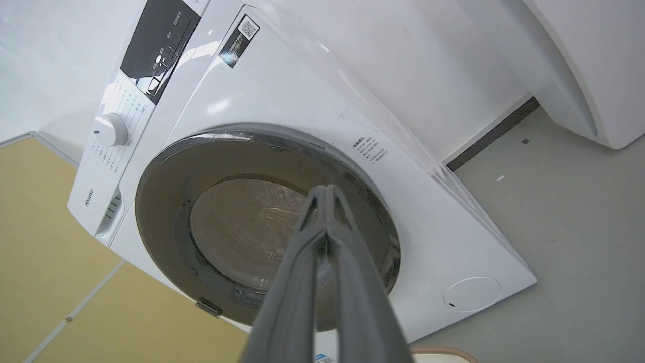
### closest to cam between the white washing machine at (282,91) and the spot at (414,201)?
the white washing machine at (282,91)

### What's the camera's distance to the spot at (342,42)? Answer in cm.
76.1 cm

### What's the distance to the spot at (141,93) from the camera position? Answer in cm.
39.4 cm

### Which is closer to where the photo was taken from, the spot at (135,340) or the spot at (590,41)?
the spot at (590,41)

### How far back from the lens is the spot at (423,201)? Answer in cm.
40.6 cm

